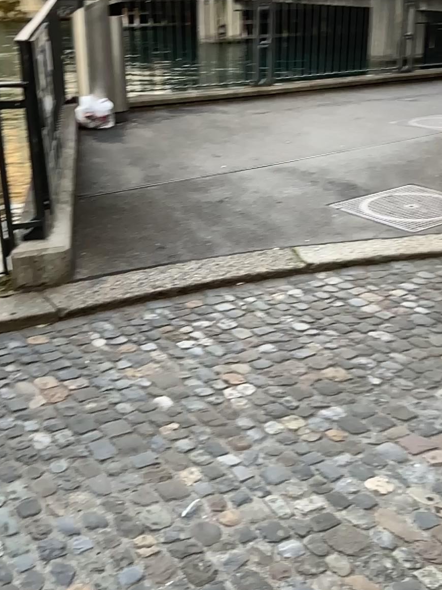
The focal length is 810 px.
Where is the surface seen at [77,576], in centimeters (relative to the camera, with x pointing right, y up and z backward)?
(-39, -77, -220)

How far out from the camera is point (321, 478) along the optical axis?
2.58 m

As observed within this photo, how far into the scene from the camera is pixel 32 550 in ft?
7.61

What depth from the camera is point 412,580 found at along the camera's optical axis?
209cm

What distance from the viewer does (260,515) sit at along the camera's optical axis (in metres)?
2.41

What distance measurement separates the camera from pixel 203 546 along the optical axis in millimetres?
2284

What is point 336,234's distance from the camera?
497 centimetres

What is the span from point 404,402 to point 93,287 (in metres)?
1.92

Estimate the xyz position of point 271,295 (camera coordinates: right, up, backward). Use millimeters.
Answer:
(267, -2, -4263)

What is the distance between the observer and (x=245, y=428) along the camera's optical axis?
115 inches

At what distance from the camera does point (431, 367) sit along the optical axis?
10.9ft

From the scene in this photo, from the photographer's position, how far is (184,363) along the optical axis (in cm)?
351

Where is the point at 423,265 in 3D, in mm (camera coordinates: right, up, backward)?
(1160, 172, -4606)
